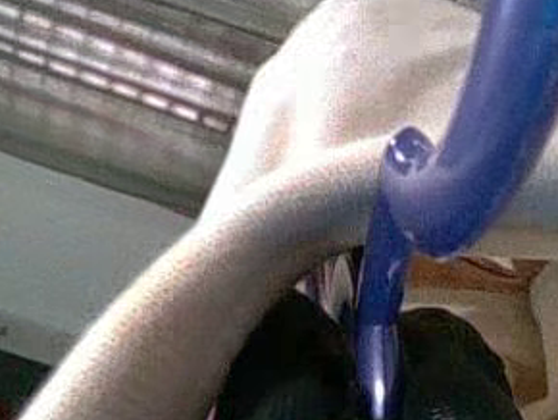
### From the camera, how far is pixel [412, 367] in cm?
7.3

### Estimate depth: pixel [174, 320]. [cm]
7.7

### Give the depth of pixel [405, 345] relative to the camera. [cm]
7.6

